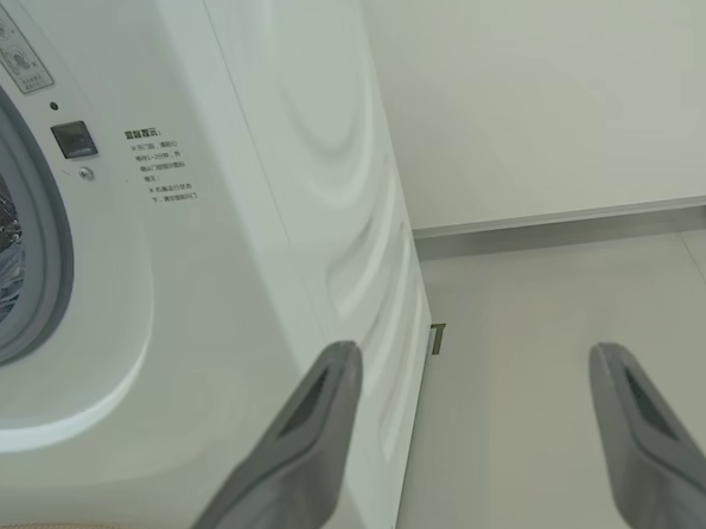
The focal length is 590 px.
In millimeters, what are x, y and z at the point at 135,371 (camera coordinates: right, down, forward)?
(-171, 87, 486)

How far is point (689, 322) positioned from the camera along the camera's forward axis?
0.849m

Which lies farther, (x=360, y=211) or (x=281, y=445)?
(x=360, y=211)

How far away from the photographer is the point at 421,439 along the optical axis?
0.780 metres

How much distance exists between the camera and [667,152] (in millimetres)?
1052

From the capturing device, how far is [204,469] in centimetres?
53.1

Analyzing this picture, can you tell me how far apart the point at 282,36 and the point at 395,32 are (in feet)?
2.017

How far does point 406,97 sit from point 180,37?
0.794m

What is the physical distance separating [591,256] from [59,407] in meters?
0.953

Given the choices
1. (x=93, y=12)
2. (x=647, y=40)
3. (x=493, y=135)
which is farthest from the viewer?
(x=493, y=135)

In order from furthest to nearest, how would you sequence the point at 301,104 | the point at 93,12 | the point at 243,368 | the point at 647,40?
1. the point at 647,40
2. the point at 301,104
3. the point at 243,368
4. the point at 93,12

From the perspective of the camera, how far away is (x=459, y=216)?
120.8 centimetres

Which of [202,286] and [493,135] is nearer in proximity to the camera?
[202,286]

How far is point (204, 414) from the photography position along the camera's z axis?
496 millimetres

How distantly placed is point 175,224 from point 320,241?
14.6cm

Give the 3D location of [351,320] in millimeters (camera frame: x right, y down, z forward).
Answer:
(-2, 57, 588)

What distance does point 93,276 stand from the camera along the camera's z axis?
47.5cm

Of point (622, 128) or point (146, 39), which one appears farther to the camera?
point (622, 128)

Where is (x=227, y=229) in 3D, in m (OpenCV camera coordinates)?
(-0.082, -0.021, 0.411)

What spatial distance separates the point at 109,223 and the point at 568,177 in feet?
2.972

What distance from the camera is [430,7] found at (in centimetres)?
104.7

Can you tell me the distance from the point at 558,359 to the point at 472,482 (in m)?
0.274

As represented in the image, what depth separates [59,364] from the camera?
529 millimetres
